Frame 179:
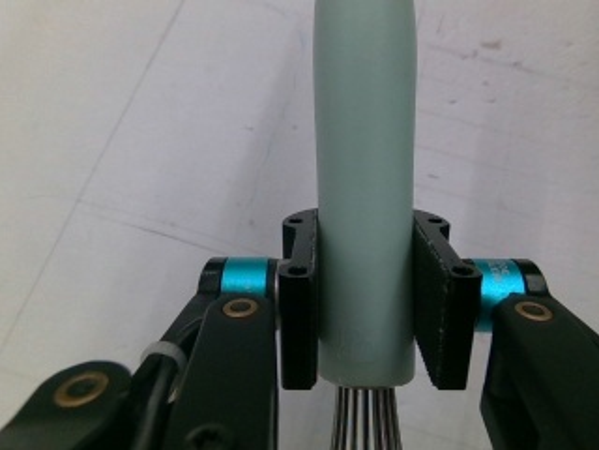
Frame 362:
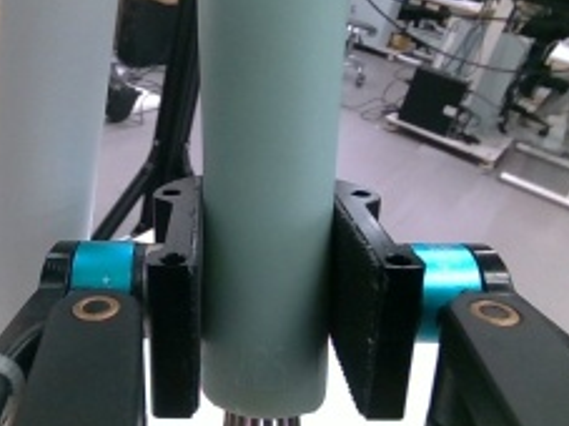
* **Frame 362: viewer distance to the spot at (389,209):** 101 inches.
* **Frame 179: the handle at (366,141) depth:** 3 inches.
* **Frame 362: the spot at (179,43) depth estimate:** 58 inches.
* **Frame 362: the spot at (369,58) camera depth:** 212 inches.
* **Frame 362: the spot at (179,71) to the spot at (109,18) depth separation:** 55 inches.
